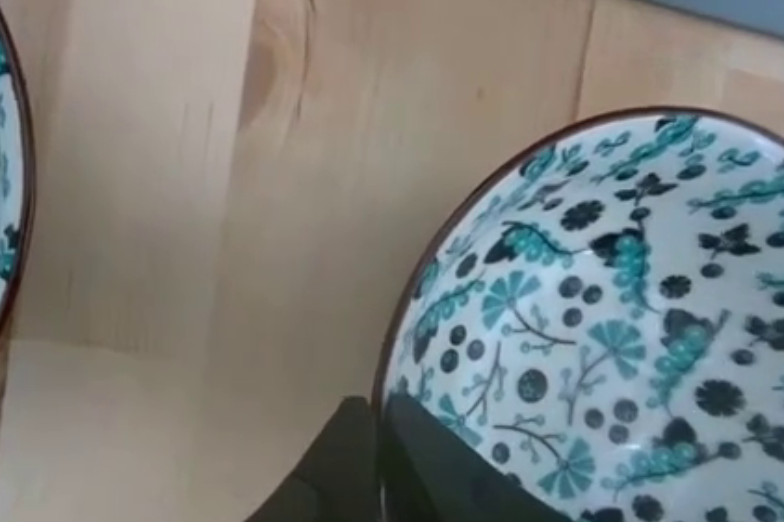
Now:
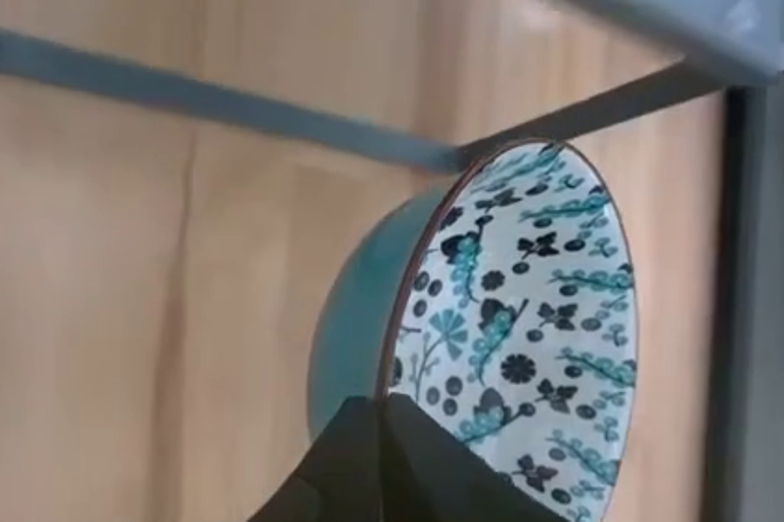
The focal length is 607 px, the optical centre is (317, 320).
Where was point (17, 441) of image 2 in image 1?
hidden
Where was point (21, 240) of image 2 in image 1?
[347, 168]
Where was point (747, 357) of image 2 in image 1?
out of view
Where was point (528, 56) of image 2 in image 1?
out of view
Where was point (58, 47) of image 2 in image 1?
out of view
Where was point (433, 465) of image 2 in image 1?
on the gripper
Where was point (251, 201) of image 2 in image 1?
hidden
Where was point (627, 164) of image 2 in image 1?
out of view
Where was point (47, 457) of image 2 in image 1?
hidden
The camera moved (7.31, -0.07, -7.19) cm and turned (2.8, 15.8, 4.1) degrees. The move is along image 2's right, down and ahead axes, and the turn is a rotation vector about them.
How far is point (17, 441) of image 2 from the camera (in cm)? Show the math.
In image 1: hidden, so can't triangulate
Estimated depth: about 22.6 cm
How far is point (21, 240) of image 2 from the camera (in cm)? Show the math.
In image 1: (347, 168)
Lens distortion: small
With the camera's turn undone = (347, 168) rotated by (-2.8, -15.8, -4.1) degrees = (168, 200)
Parallax in x = 168 - 21 = 147 px
Pixels from centre = 168 - 317 = -149 px
Depth = (focal length * move right - pixels from centre * move ahead) / parallax = (607 * 7.31 - (-149) * (-7.19)) / 147 = (4437.17 - 1071.31) / 147 = 3365.86 / 147 = 22.9 cm
